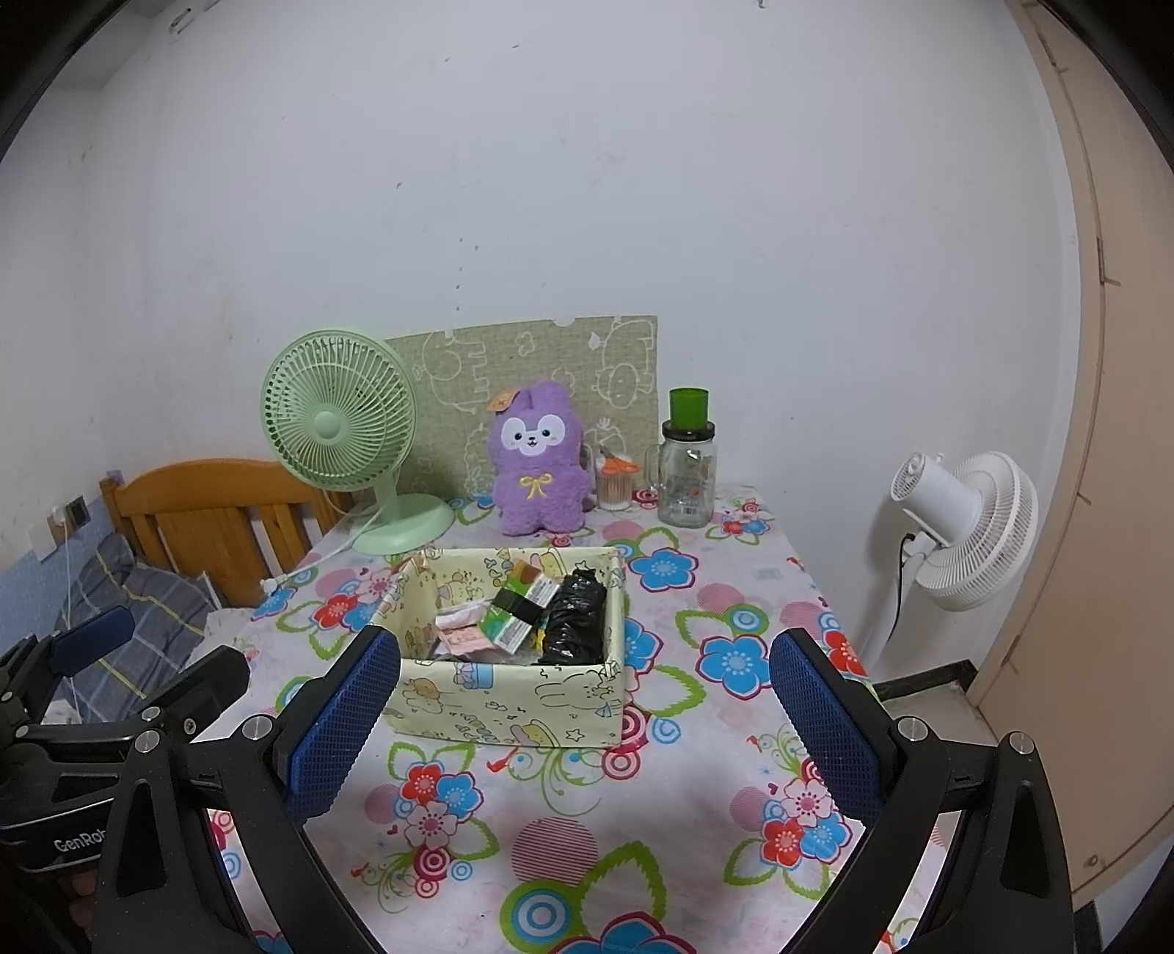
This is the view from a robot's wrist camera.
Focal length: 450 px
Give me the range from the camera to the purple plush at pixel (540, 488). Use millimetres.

614 millimetres.

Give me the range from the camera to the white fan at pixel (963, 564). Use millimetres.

525 millimetres.

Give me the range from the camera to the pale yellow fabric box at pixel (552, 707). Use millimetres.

290 millimetres.

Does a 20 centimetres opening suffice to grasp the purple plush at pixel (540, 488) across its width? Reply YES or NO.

YES.

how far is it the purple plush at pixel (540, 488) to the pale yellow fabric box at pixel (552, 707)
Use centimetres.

36 centimetres.

